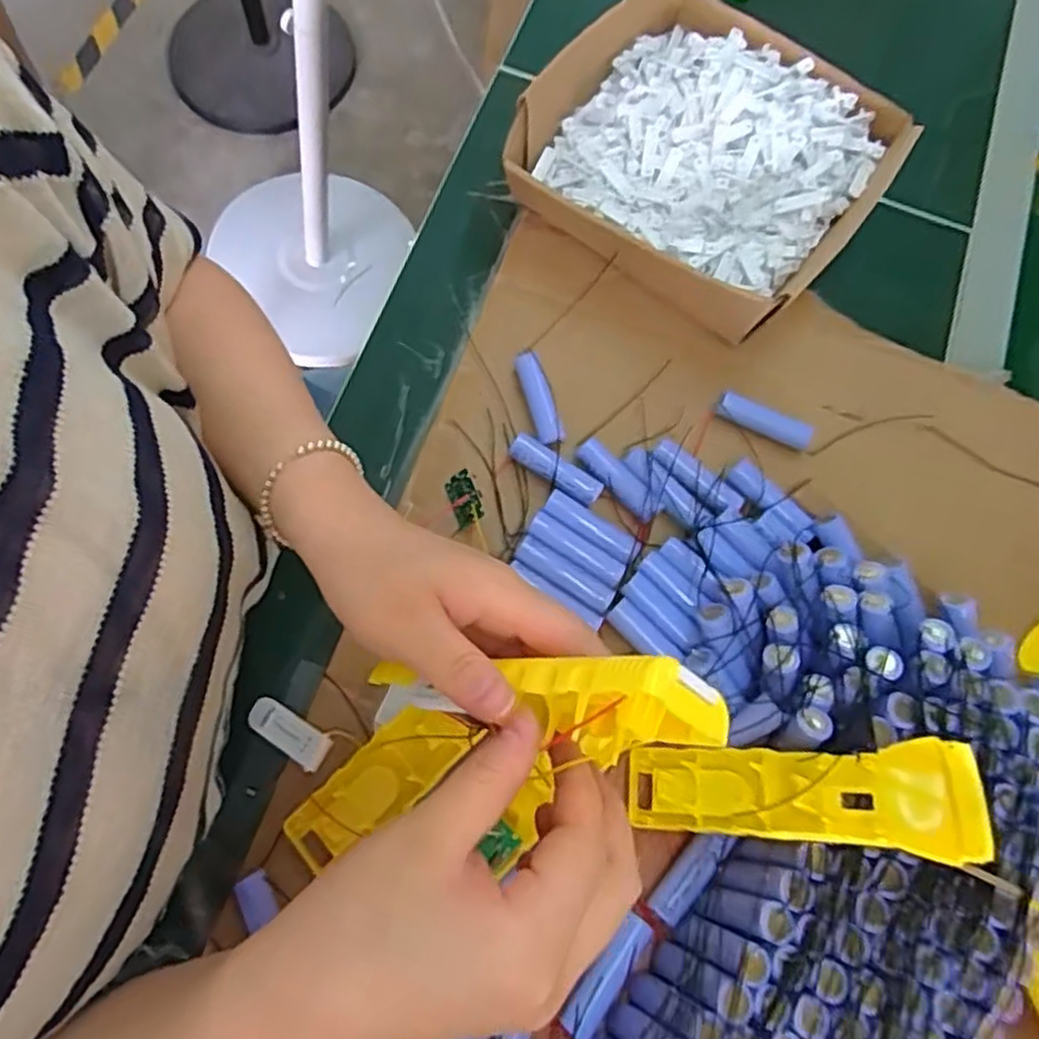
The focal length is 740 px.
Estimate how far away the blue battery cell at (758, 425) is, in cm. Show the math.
Edge pixels: (716, 402), (812, 442)
Real size ≈ 7.1 cm
Size in the image = sqrt((812 - 716)^2 + (442 - 402)^2) = 104 px
Distance = focal length * real size / size in the image = 740 * 7.1 / 104 = 50.5 cm
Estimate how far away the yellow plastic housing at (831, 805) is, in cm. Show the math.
Edge pixels: (625, 766), (989, 810)
Real size ≈ 18.6 cm
Size in the image = sqrt((989 - 625)^2 + (810 - 766)^2) = 367 px
Distance = focal length * real size / size in the image = 740 * 18.6 / 367 = 37.5 cm
